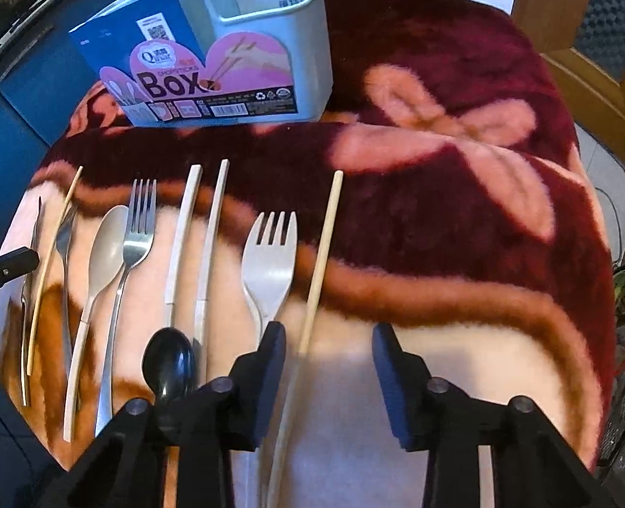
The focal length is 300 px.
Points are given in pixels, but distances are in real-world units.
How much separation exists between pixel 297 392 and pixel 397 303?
0.060 m

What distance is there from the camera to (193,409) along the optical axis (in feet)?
0.225

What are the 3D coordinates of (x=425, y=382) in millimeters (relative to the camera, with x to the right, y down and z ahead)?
(34, 39, 79)

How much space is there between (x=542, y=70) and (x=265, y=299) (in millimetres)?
311

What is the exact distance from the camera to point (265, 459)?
0.110 metres

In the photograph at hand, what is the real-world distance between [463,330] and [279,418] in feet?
0.300

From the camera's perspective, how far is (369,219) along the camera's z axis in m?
0.147

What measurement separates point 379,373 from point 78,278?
0.685 feet

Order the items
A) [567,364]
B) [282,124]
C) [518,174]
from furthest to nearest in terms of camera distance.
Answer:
1. [282,124]
2. [518,174]
3. [567,364]

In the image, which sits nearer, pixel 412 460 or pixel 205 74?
pixel 412 460

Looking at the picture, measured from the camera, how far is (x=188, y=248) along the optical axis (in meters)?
0.158

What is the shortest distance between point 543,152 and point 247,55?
216 mm

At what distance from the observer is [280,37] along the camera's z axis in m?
0.130

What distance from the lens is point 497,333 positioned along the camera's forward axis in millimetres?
115

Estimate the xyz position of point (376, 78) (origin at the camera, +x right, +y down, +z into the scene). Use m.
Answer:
(0.049, -0.138, 0.200)

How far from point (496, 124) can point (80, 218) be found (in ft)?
1.107

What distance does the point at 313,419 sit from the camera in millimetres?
115

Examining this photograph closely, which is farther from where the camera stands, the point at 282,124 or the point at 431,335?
the point at 282,124

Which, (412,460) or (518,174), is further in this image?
(518,174)

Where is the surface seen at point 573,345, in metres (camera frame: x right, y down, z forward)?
(0.133, 0.047, 0.102)

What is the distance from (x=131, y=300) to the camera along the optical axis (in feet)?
0.499

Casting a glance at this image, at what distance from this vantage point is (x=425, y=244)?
0.450 ft

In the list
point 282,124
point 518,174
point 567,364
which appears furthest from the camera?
point 282,124
